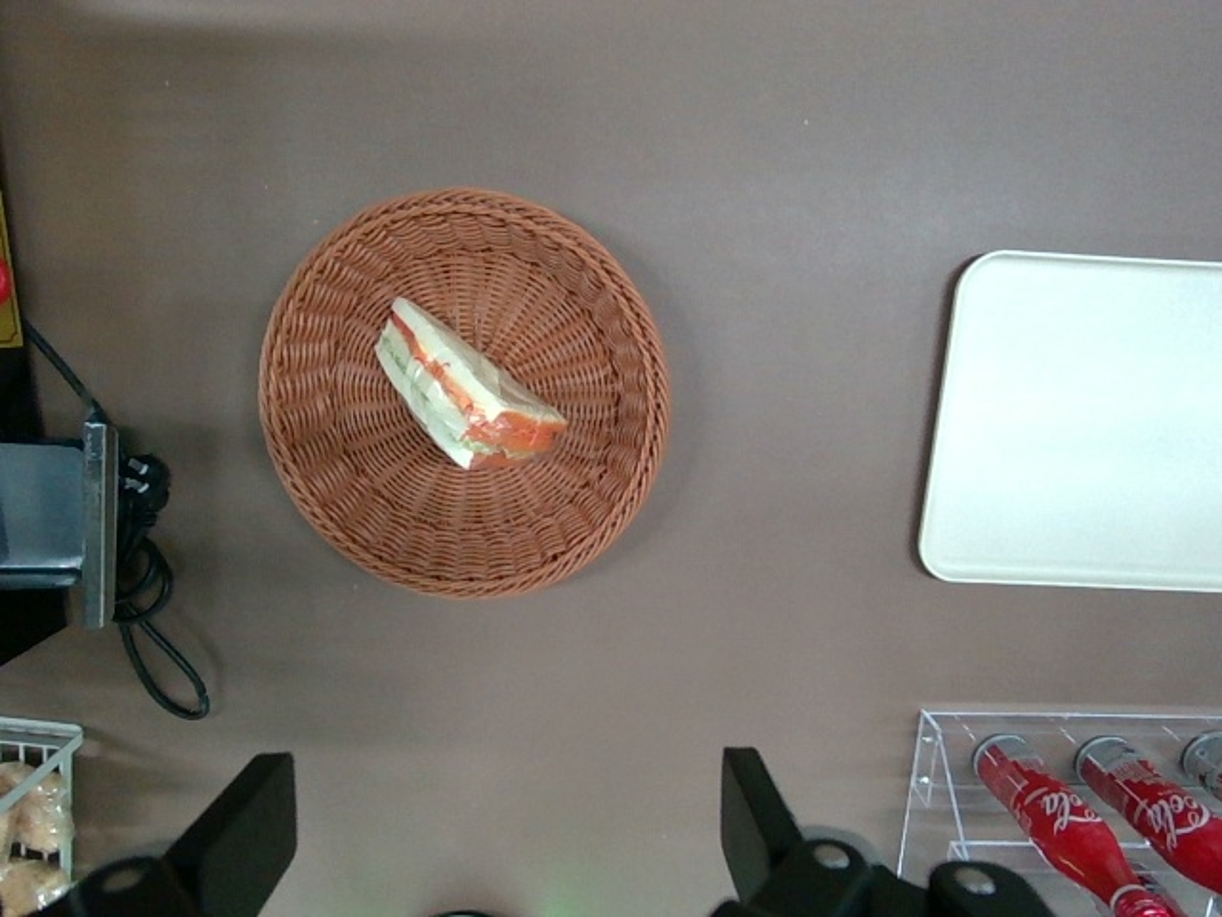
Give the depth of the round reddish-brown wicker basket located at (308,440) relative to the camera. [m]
0.554
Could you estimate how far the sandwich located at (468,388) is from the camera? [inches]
18.7
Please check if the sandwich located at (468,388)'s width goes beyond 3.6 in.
no
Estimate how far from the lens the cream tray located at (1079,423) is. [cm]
59.6
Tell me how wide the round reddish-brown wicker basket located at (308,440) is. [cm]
29.3
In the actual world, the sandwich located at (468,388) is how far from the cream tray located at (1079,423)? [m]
0.486
